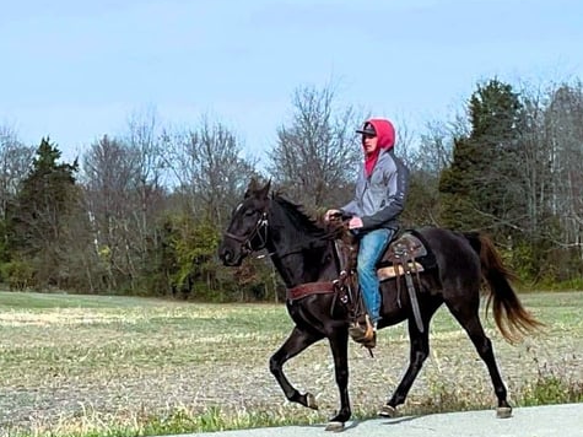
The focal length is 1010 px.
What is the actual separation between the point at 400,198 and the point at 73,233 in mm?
64216

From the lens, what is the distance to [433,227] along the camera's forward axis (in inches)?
342

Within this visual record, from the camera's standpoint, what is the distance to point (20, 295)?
63516mm

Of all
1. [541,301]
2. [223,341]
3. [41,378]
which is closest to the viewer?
[41,378]

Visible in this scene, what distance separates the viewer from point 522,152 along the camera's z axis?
5470 cm

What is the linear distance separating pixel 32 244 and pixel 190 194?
20839 mm

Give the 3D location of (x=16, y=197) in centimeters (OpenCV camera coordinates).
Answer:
(-2035, -159, 7693)

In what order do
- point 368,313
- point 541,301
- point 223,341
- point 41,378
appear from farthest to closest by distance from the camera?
point 541,301, point 223,341, point 41,378, point 368,313

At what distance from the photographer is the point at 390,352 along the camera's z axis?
2444 centimetres

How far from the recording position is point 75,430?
9.05 m

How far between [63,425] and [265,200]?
374cm

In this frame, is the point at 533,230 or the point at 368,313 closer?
the point at 368,313

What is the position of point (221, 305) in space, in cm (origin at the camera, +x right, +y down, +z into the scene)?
(-392, 487, 5740)

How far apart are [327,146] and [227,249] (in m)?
21.3

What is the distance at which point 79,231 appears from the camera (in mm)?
69658

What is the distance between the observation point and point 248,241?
25.7ft

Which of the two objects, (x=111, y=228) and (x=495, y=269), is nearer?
(x=495, y=269)

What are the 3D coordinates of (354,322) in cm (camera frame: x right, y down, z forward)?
(49, 82, 799)

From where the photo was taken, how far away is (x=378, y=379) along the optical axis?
17474mm

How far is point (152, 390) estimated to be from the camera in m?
17.1

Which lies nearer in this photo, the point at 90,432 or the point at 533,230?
the point at 90,432

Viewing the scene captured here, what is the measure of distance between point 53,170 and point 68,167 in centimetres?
181

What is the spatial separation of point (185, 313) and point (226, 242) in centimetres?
4028
